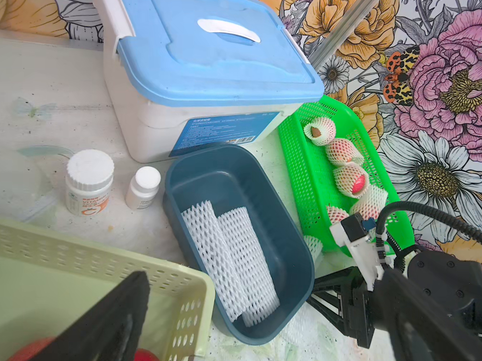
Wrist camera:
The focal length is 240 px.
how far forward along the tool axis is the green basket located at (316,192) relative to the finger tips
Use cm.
I'd say 28.4 cm.
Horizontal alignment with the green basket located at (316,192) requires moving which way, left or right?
It's right for the green basket located at (316,192).
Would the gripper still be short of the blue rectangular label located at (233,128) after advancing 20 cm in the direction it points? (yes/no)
yes
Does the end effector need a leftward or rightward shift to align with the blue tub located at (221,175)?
Pretty sure it's left.
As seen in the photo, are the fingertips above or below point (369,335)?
The fingertips appear above point (369,335) in the photo.
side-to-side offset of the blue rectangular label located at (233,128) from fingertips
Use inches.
Something like 2.3 in to the left.
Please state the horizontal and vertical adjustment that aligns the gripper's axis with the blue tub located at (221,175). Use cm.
It's 8.3 cm to the left and 14.6 cm down in the gripper's frame.
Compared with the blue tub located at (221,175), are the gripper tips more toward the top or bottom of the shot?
The gripper tips are closer to the bottom edge than the blue tub located at (221,175).
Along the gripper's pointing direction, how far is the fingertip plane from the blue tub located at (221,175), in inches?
Roughly 12.0 in.
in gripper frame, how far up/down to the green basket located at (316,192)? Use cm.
The gripper should go 16.7 cm down.
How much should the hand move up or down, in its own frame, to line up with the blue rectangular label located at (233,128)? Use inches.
Move the gripper 2.5 in down.
